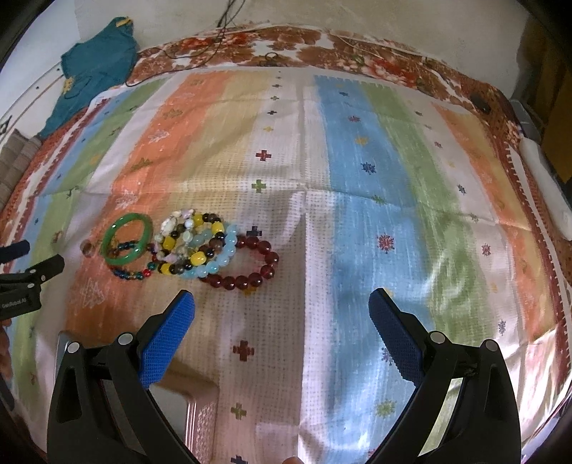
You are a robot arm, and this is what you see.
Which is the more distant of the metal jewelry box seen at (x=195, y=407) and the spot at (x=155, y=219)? The spot at (x=155, y=219)
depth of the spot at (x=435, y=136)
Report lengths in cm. Approximately 34.7 centimeters
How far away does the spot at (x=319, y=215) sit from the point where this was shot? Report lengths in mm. Approximately 232 millimeters
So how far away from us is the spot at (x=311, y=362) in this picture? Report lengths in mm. Approximately 157 millimeters
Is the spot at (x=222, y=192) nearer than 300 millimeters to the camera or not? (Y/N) Y
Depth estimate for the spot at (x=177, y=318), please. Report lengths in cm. Approximately 8.8 centimeters
